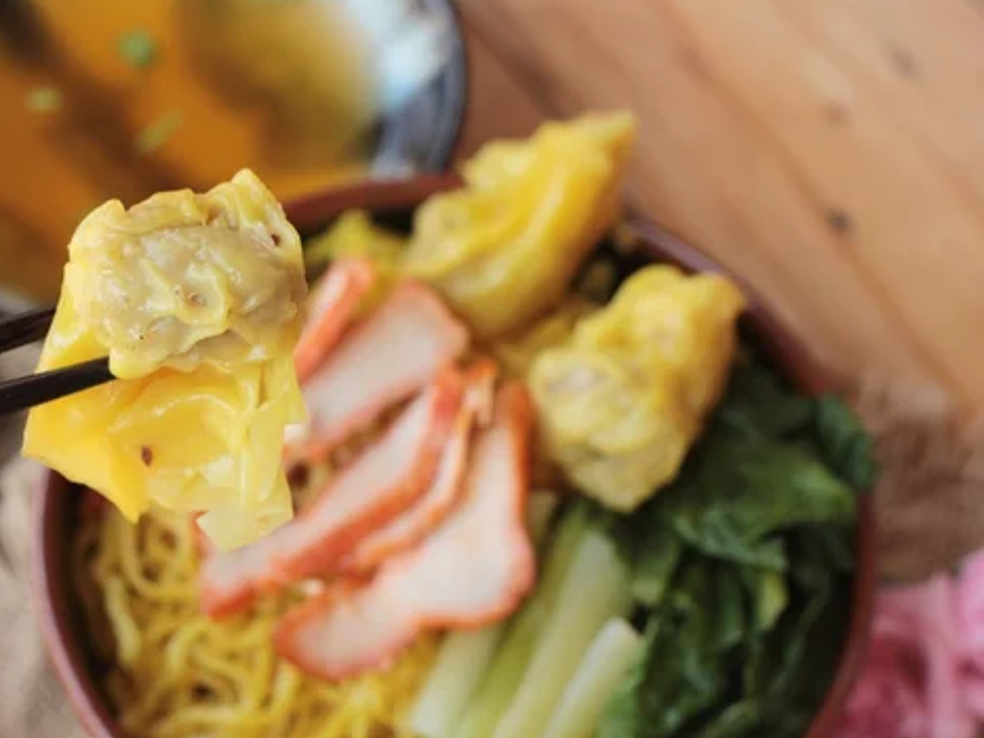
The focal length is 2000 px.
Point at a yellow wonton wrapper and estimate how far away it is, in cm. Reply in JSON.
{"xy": [180, 357], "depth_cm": 34.4}
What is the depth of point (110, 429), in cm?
35.6
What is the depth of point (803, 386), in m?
0.465
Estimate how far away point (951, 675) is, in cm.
47.7
